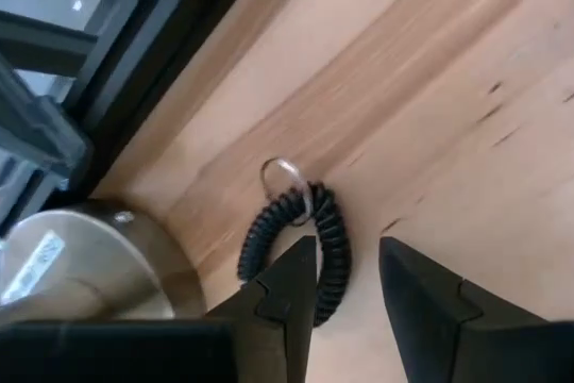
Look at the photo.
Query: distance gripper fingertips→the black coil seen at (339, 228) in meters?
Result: 0.009
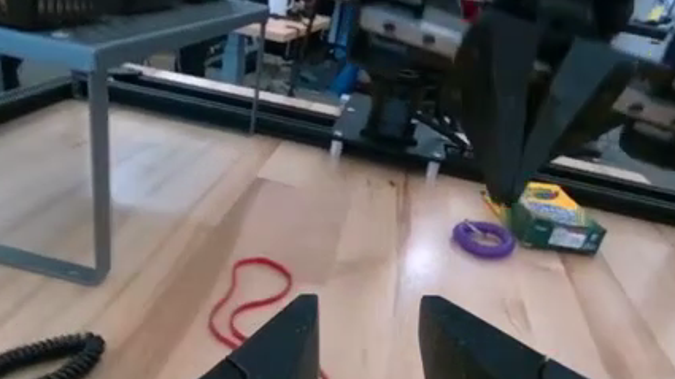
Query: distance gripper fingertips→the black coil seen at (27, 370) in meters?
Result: 0.199
